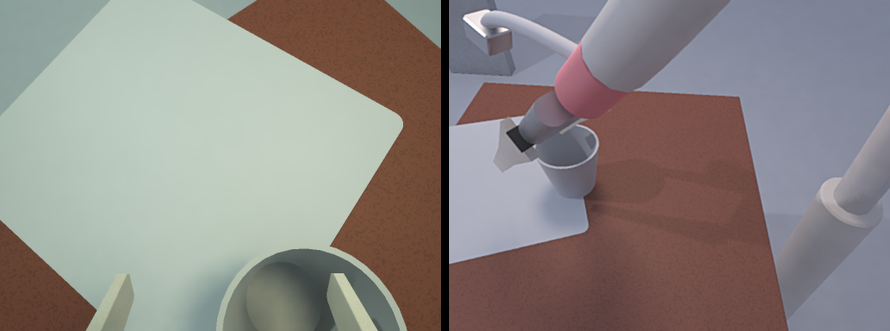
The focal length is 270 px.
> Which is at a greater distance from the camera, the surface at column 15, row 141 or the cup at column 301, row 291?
surface at column 15, row 141
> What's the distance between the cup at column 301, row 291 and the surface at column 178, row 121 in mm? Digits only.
166
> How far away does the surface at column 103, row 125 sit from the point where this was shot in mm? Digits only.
241
